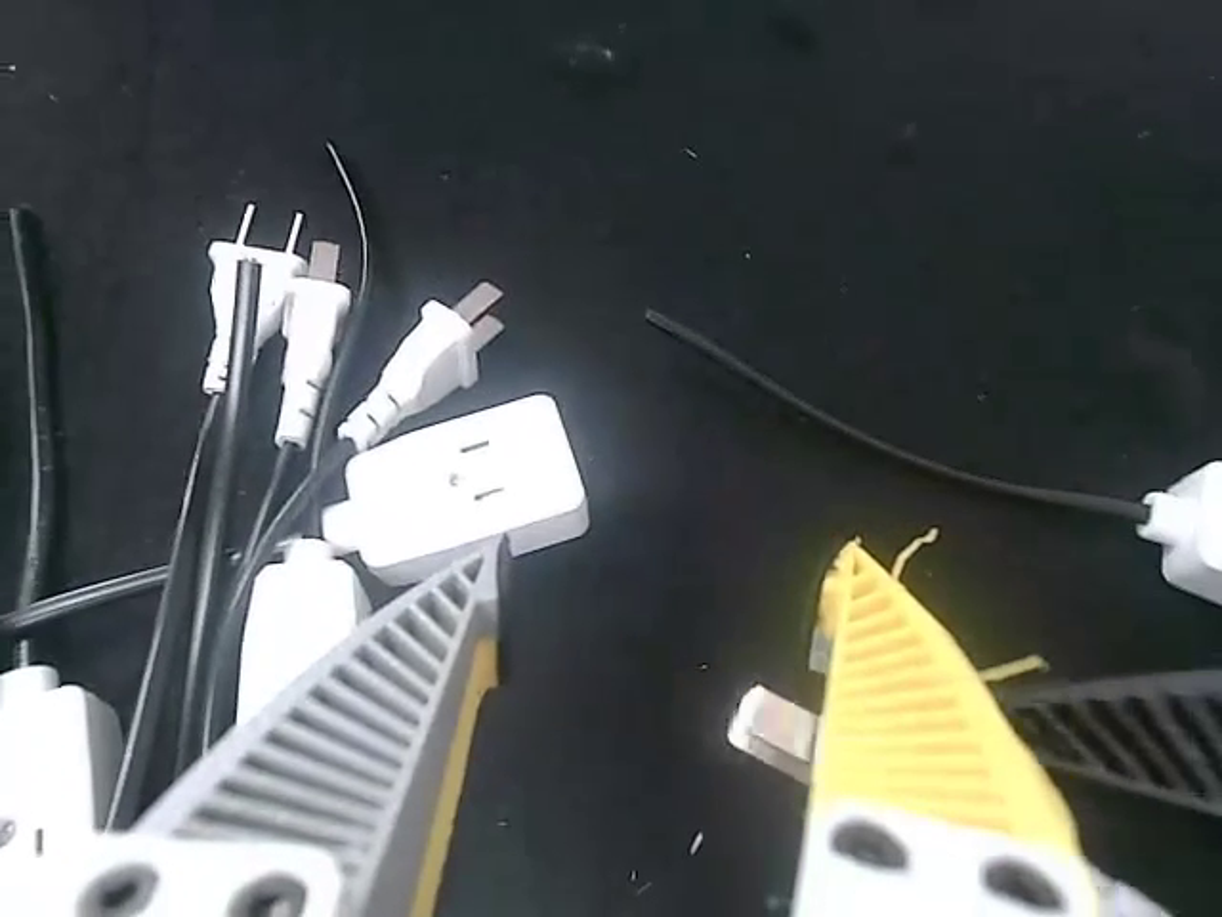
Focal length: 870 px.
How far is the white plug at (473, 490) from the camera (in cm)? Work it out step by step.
Physical span ≈ 5.5 cm
Endpoints: (326, 535), (574, 460)
Span in pixels = √((574 - 326)² + (535 - 460)²) = 259 px
Depth = focal length · physical span / span in pixels = 870 · 5.5 / 259 = 18.5 cm
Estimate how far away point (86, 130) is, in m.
0.262
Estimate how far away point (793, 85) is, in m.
0.284
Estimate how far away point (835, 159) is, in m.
0.268
